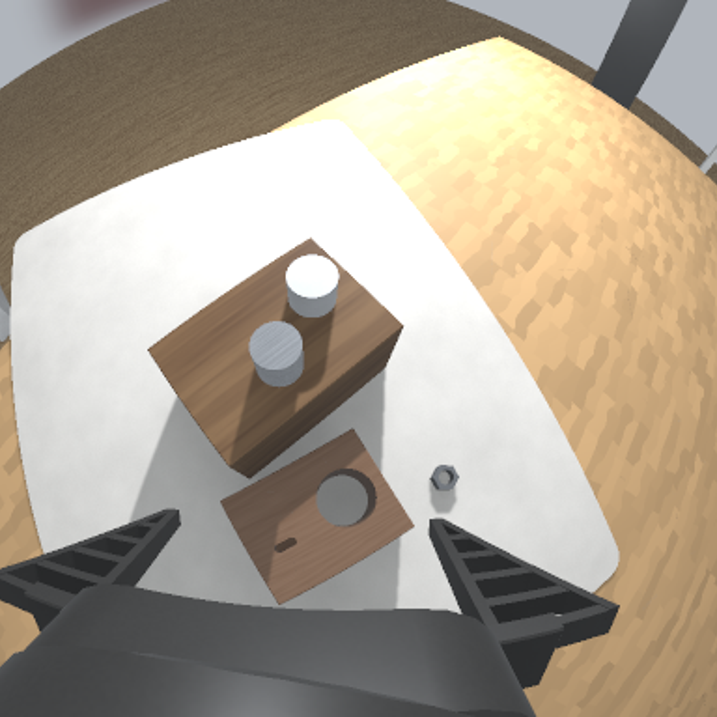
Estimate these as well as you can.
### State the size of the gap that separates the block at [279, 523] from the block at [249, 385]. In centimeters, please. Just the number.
0.7

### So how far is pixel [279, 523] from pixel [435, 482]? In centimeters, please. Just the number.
8.5

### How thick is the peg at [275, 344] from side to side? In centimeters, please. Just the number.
2.1

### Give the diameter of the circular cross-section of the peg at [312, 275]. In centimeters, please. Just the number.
2.3

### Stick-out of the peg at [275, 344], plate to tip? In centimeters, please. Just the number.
2.0

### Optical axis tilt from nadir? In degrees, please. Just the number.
24

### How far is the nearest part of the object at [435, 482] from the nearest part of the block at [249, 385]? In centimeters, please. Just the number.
6.1

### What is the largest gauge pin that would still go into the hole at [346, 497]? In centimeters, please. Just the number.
2.7

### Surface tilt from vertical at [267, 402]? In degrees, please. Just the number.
90

